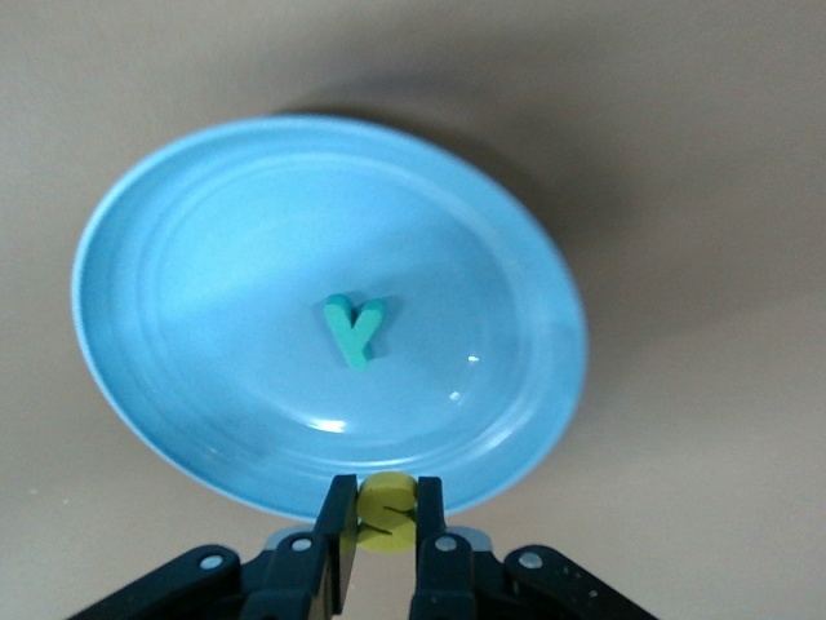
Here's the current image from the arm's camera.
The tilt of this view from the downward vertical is 32 deg.
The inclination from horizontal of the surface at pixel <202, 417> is 23 deg.
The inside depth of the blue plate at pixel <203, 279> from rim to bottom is 21 millimetres.
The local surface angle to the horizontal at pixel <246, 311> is 1 deg.
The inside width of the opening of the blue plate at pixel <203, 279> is 187 millimetres.
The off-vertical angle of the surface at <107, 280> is 44 deg.
